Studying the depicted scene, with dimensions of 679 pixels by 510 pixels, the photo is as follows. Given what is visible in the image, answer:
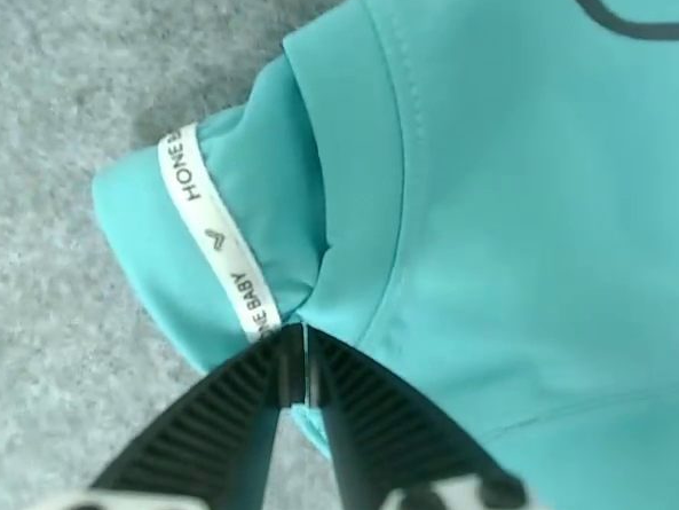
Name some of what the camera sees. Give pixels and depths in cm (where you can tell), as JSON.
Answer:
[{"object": "white printed tape", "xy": [216, 242], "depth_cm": 12.0}, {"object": "teal shirt", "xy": [484, 204]}]

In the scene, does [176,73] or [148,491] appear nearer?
[148,491]

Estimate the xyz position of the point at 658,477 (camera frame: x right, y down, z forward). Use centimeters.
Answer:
(9.5, 6.6, 15.5)

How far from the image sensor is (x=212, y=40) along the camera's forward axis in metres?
0.13

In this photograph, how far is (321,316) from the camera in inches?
5.31

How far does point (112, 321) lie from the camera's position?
15.7 centimetres

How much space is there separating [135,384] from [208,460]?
0.09m

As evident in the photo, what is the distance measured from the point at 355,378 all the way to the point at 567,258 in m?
0.07

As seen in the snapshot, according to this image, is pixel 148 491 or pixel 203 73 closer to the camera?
pixel 148 491

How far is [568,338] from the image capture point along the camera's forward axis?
0.15 m

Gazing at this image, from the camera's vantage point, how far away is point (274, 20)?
133 mm

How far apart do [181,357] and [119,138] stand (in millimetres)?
67

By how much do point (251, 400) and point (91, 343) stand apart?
0.267 feet

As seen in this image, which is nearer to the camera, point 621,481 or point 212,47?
point 212,47

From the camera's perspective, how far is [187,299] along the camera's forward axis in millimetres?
123

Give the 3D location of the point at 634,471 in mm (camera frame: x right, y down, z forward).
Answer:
(88, 64, 156)

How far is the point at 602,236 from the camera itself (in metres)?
0.14

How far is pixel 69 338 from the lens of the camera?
0.522 feet
